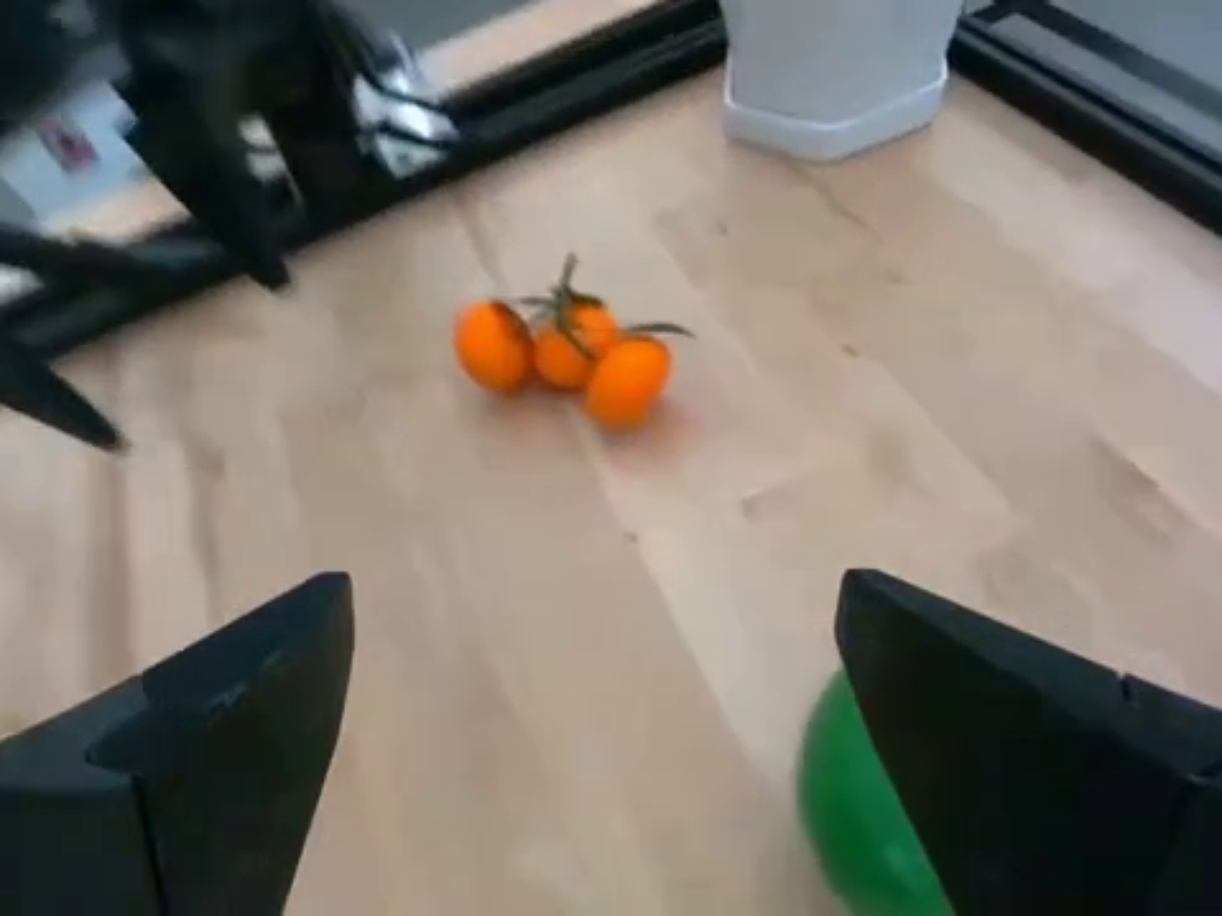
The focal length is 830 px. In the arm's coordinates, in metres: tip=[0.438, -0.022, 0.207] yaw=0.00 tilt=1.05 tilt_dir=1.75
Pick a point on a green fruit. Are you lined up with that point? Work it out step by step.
Green fruit: at (871, 853)
Spot straight below the gripper: (730, 899)
Gap right in the picture ~ 0.042 m
Gap up in the picture ~ 0.002 m
Picture right, in the arm's axes = (cos(yaw), sin(yaw)) = (cos(0.00), sin(0.00)) = (1.000, 0.000)
Picture up, in the arm's axes = (-sin(yaw), cos(yaw)) = (0.000, 1.000)
Move = gap right * picture right + gap up * picture up = 0.042 * (1.000, 0.000) + 0.002 * (0.000, 1.000) = (0.042, 0.002) m
Goal = tip + move = (0.438, -0.022) + (0.042, 0.002) = (0.480, -0.020) m
Distance to move = sqrt(0.042**2 + 0.002**2) = 0.042 m
Lined up (within 0.02 m)? 0.042 >= 0.02, so no
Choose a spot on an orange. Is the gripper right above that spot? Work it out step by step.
Orange: at (491, 330)
Spot straight below the gripper: (730, 899)
Gap right in the picture ~ -0.074 m
Gap up in the picture ~ 0.243 m
Picture right, in the arm's axes = (cos(yaw), sin(yaw)) = (cos(0.00), sin(0.00)) = (1.000, 0.000)
Picture up, in the arm's axes = (-sin(yaw), cos(yaw)) = (0.000, 1.000)
Move = gap right * picture right + gap up * picture up = -0.074 * (1.000, 0.000) + 0.243 * (0.000, 1.000) = (-0.074, 0.243) m
Goal = tip + move = (0.438, -0.022) + (-0.074, 0.243) = (0.364, 0.221) m
Distance to move = sqrt((-0.074)**2 + 0.243**2) = 0.254 m
Lined up (within 0.02 m)? 0.254 >= 0.02, so no
